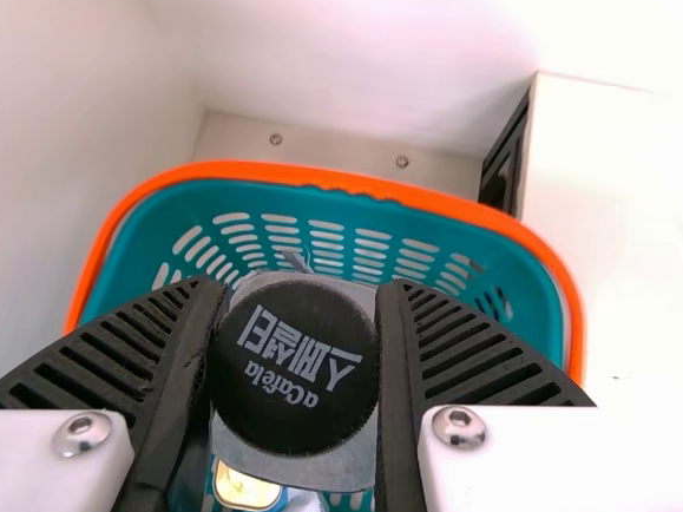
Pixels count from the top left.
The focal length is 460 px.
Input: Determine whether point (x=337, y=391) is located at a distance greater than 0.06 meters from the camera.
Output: yes
